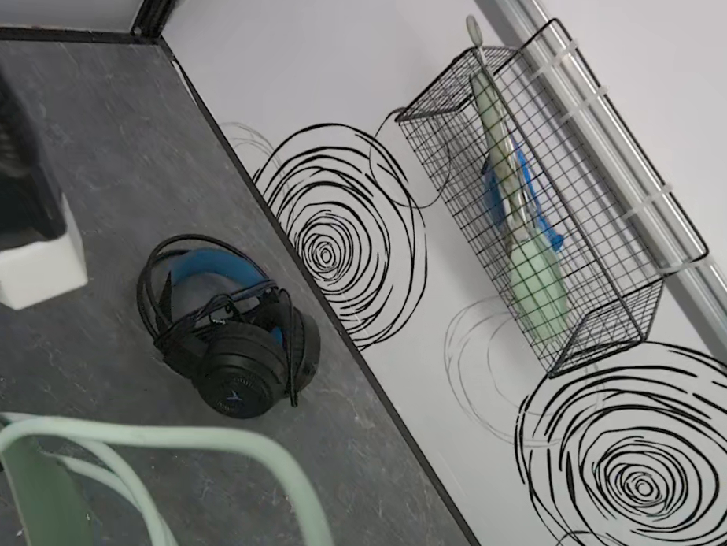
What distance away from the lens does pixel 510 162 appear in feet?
1.486

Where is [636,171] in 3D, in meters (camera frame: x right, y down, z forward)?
(0.264, -0.090, 0.544)

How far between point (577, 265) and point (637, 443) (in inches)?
8.87

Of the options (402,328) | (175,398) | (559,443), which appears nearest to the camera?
(175,398)

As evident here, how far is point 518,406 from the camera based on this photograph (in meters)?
0.714

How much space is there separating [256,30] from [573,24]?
431 mm

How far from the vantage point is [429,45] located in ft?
2.172

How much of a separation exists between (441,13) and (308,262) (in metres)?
0.369

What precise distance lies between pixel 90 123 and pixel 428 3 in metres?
0.431

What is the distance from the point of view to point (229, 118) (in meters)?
0.841

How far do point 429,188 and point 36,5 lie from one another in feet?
1.840

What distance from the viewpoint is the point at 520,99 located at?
0.588 metres

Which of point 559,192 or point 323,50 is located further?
point 323,50

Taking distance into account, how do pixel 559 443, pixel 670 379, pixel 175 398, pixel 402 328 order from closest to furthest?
pixel 175 398
pixel 670 379
pixel 559 443
pixel 402 328

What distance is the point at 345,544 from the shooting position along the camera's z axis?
23.68 inches

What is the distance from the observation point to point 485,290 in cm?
70.3

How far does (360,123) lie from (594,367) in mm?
419

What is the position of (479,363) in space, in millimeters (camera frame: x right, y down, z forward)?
(156, 119, 729)

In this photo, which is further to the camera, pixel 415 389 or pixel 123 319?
pixel 415 389

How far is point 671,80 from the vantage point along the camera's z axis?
54.2 cm

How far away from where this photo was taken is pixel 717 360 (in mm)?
583

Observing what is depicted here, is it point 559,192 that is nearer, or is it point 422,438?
point 559,192

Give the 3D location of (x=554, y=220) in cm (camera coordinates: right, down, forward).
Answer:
(20.7, -5.1, 60.1)
